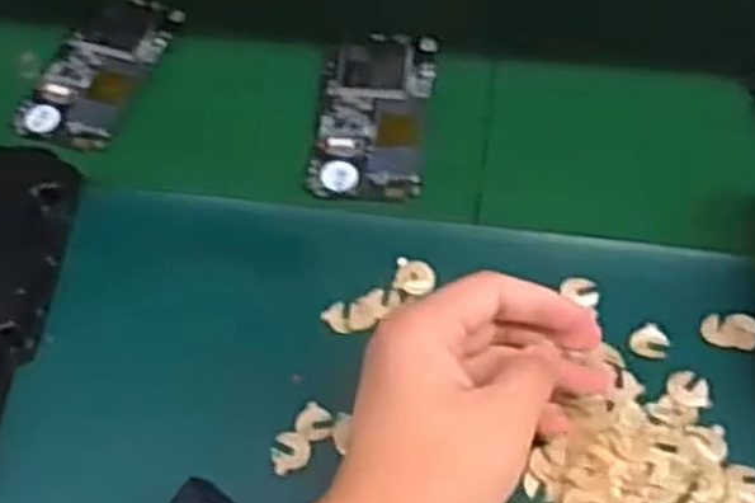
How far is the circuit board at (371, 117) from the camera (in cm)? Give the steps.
Endpoints: (382, 32), (360, 199)
Physical span ~ 9.9 cm
Span in the image = sqrt((382 - 360)**2 + (199 - 32)**2) = 168 px
Focal length ~ 990 px
Depth = focal length * physical span / span in the image = 990 * 9.9 / 168 = 58.3 cm
